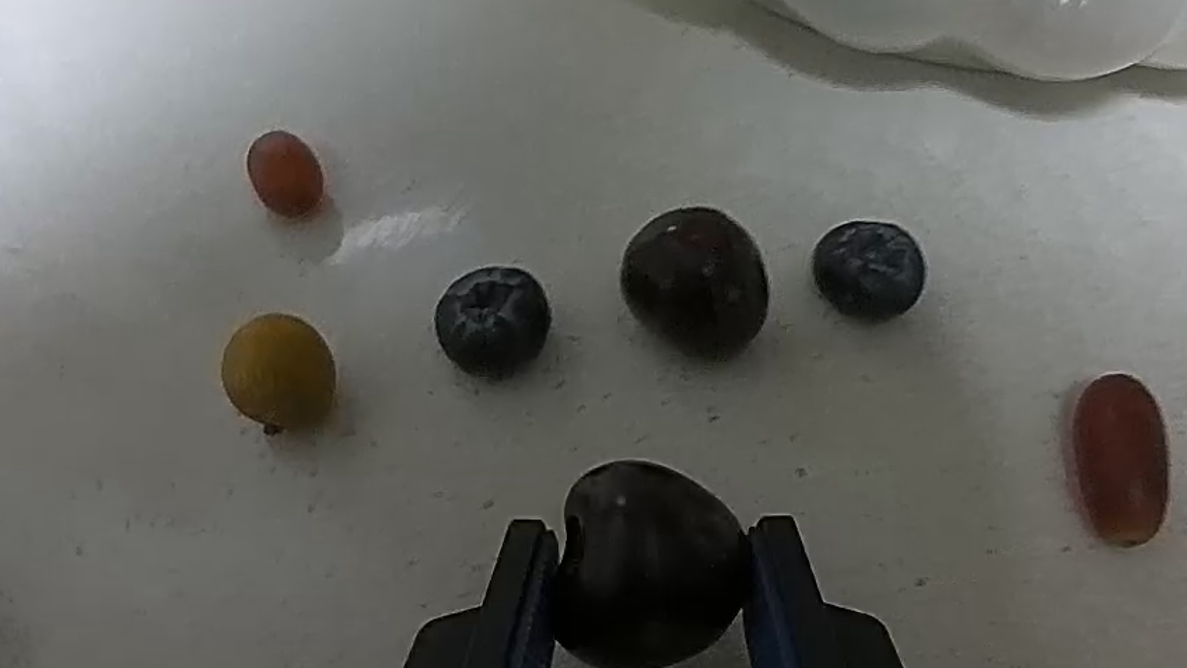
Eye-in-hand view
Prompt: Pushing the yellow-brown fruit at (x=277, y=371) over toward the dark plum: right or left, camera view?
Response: right

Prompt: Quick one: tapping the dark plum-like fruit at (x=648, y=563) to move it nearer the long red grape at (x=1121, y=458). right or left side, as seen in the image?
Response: left

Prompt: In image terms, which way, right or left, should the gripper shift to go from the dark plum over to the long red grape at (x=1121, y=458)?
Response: right

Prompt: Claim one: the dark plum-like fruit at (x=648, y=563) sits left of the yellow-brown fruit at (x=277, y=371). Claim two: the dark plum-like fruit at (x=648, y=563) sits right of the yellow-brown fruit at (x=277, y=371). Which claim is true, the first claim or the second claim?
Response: the second claim

